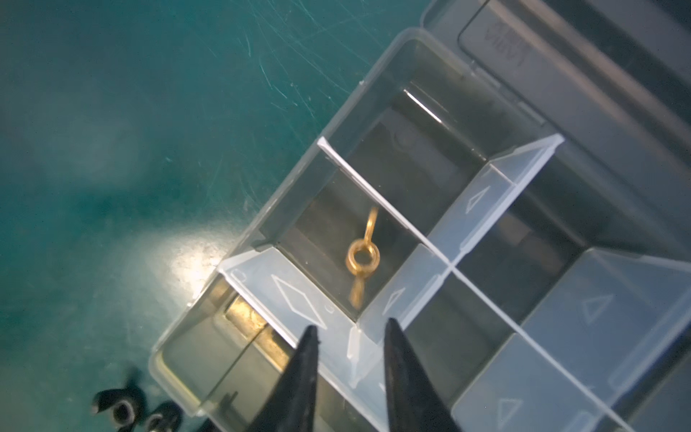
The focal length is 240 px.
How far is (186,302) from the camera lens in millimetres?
167

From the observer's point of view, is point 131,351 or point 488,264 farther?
point 131,351

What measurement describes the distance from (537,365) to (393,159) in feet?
0.40

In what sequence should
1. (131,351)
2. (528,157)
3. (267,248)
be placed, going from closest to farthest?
(528,157) → (267,248) → (131,351)

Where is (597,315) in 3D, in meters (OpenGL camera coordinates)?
(0.117, -0.046, -0.111)

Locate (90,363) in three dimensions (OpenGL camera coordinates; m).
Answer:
(-0.181, -0.102, -0.172)

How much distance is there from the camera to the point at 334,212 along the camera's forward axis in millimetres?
155

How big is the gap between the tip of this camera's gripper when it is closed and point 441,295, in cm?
7.6

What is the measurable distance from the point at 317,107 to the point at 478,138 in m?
0.10

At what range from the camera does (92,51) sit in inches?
6.88

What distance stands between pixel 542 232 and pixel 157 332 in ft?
0.84

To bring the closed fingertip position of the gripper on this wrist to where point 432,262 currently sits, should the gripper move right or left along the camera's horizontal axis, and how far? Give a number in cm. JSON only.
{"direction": "right", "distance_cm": 3.5}

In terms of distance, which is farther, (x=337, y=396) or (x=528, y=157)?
(x=337, y=396)

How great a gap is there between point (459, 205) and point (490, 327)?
2.86 inches

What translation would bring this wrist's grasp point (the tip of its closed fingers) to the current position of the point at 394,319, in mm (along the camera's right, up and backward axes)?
(15, 11, 0)

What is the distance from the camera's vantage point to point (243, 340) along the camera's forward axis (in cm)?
15.9

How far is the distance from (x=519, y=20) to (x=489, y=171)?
8.7 cm

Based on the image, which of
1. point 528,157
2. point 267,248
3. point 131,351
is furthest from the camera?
point 131,351

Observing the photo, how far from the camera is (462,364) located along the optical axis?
14.6 cm

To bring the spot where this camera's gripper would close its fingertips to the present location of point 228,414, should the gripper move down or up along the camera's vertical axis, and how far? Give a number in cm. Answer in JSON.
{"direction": "down", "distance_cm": 4.1}

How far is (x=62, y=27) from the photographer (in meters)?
0.18

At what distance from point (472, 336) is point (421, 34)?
0.15 meters

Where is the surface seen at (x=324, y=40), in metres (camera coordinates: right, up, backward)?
(-0.012, 0.103, -0.159)

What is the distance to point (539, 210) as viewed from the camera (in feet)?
0.47

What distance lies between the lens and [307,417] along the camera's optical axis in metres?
0.08

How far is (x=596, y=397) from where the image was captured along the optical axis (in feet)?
0.29

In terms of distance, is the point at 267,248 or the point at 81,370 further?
the point at 81,370
